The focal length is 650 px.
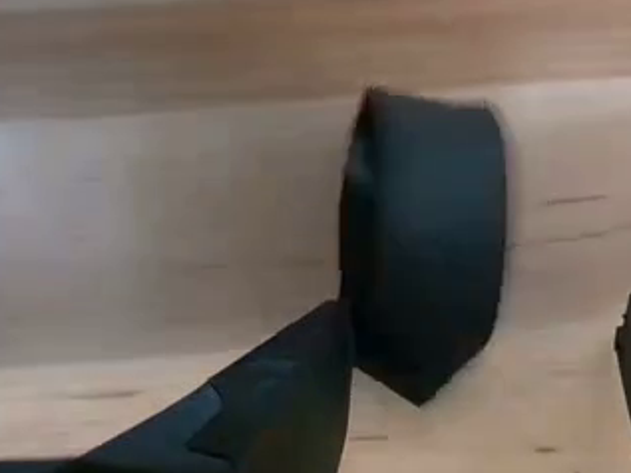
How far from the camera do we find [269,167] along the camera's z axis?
0.112 meters

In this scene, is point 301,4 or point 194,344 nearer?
point 301,4

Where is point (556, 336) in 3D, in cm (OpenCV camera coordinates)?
(4.4, 1.9, 11.4)

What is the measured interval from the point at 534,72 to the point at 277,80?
4.2 centimetres

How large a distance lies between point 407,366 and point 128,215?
54 millimetres

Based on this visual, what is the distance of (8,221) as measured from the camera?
0.122m

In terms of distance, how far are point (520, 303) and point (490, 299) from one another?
0.012 metres

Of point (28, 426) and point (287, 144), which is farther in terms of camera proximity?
point (28, 426)

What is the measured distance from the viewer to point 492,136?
0.100 meters

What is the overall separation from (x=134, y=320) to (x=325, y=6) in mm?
65

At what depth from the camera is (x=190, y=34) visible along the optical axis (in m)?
0.108

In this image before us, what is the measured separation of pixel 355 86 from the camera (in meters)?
0.106

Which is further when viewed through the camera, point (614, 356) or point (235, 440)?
point (614, 356)

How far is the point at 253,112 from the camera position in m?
0.110

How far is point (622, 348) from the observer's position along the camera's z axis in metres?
0.099

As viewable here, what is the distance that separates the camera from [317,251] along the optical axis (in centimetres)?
11.6

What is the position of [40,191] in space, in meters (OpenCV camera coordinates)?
(-0.045, -0.008, 0.119)
